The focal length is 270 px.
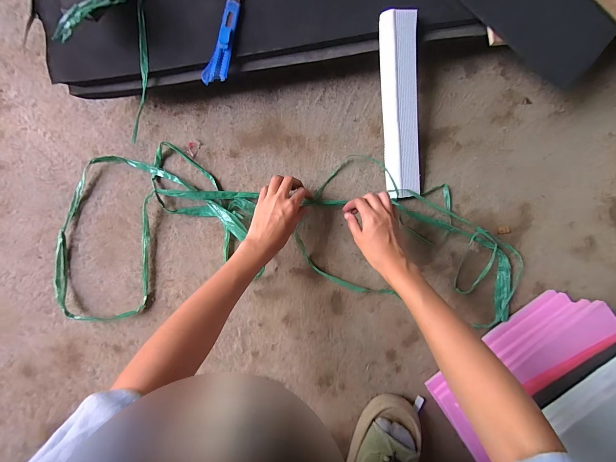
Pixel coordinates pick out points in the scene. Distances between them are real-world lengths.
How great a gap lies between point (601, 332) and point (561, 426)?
0.169 metres

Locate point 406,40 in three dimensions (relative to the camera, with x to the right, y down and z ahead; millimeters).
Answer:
(154, -299, 431)

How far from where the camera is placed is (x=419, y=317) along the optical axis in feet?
1.087

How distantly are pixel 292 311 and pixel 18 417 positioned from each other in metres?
0.471

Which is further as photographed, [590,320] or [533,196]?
[533,196]

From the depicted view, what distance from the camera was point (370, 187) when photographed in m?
0.493

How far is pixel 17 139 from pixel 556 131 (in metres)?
0.965

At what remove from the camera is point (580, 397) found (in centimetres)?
38.4

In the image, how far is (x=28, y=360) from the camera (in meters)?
0.441

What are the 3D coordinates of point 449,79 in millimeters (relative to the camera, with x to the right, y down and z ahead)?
(268, -286, 519)

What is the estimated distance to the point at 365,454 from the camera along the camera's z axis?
0.436 metres

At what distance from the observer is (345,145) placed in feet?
1.617

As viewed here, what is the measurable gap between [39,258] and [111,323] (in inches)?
6.19

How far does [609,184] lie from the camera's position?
1.755 feet

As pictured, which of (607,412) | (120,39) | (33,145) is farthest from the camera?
(33,145)

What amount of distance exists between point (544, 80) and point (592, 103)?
112 mm

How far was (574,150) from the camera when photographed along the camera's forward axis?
1.740ft

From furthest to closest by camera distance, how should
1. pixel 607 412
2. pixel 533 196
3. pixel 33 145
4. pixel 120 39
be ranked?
pixel 533 196, pixel 33 145, pixel 120 39, pixel 607 412

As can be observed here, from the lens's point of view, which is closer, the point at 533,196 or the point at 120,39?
the point at 120,39

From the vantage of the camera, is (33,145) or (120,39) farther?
(33,145)

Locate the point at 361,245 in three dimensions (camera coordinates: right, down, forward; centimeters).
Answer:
(7.6, 2.1, 39.2)

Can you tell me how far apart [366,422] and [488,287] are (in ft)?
1.054

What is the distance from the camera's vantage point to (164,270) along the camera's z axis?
464 millimetres
